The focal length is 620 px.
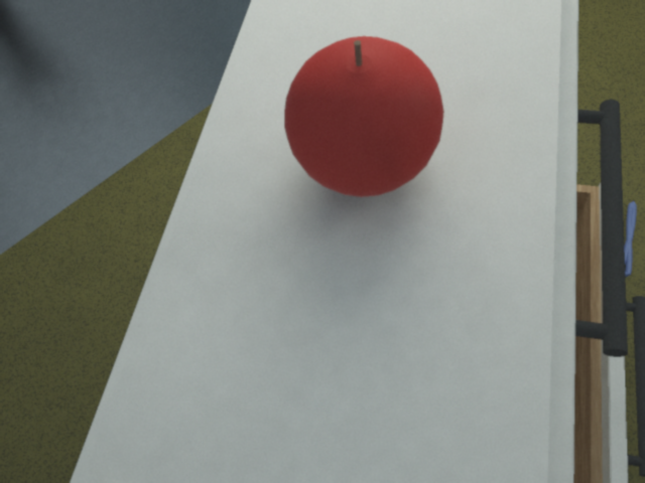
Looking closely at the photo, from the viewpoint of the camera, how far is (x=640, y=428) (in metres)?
0.50

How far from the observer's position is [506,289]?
24.2 cm

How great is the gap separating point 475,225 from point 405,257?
0.107ft

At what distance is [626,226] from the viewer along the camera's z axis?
0.67 meters

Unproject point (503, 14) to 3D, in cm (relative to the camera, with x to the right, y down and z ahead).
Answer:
(9.3, -11.7, 31.7)

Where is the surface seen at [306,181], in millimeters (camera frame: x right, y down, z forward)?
(-7, -27, 278)

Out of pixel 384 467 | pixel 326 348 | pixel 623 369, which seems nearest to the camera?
pixel 384 467

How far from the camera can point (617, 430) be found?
0.46 metres

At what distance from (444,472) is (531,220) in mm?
108

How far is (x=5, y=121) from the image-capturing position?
2068 mm

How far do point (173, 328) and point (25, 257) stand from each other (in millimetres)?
571

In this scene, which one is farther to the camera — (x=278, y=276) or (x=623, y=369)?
(x=623, y=369)

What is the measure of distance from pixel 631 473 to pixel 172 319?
1.587 ft

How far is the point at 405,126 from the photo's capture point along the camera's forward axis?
22.6 cm

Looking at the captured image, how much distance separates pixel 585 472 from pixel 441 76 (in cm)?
34.8

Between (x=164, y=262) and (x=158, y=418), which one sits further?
(x=164, y=262)

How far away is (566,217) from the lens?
0.27 m

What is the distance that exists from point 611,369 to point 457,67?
301 millimetres

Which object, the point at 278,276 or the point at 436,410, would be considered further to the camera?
the point at 278,276

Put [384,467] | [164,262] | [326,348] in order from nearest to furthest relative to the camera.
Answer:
[384,467]
[326,348]
[164,262]

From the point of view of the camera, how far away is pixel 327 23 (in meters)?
0.33

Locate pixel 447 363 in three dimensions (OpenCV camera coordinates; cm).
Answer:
(4.7, 4.6, 22.9)

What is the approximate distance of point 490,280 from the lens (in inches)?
9.62
